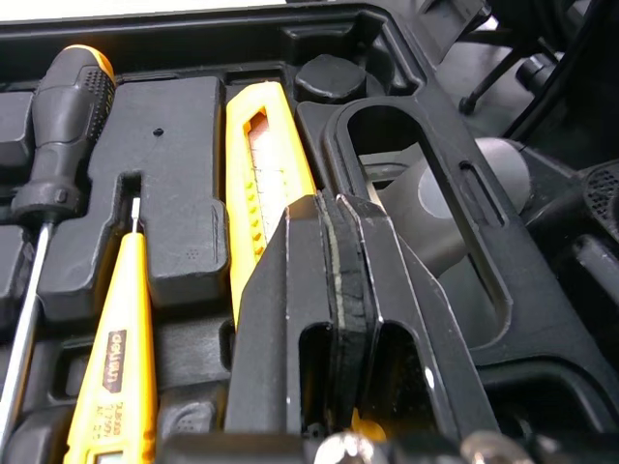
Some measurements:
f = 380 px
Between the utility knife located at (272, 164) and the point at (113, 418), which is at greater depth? Measured from the camera, the farther of the utility knife located at (272, 164) and the point at (113, 418) is the utility knife located at (272, 164).
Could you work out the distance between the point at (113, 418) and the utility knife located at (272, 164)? The point at (113, 418) and the utility knife located at (272, 164) are 7.4 cm apart.
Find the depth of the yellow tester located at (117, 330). From where the picture was taken, the yellow tester located at (117, 330) is about 8.9 cm away.
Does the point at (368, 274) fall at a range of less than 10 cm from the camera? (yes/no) yes
